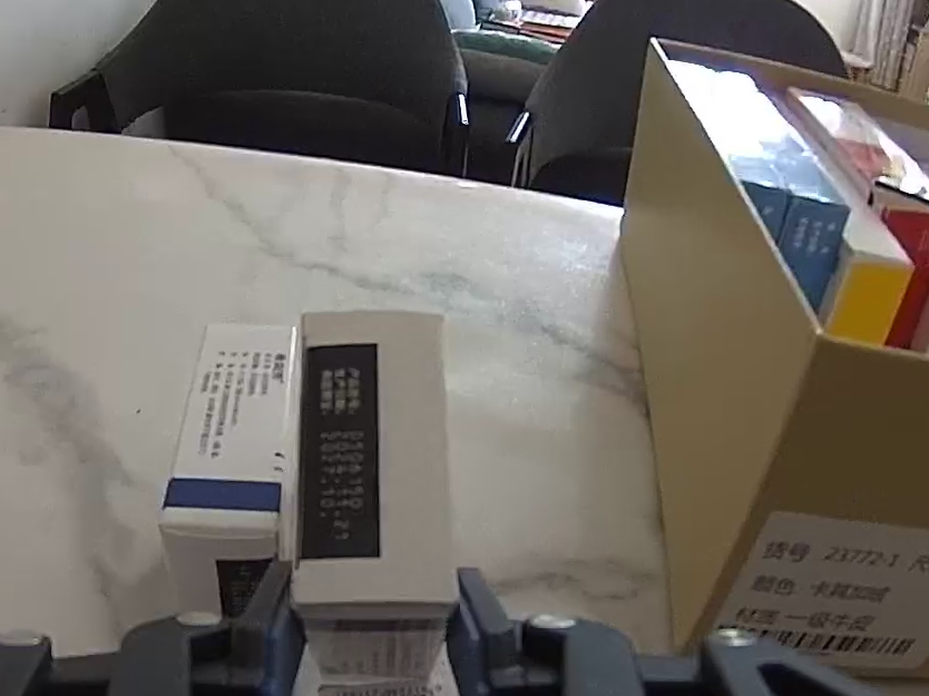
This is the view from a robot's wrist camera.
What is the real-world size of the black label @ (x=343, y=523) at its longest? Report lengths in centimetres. 3.4 centimetres
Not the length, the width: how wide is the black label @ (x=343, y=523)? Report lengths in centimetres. 1.2 centimetres
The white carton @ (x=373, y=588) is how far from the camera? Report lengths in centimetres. 11.5 centimetres
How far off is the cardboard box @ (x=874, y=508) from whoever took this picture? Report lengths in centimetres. 17.2 centimetres
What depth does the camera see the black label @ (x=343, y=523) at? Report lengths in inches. 4.7 inches
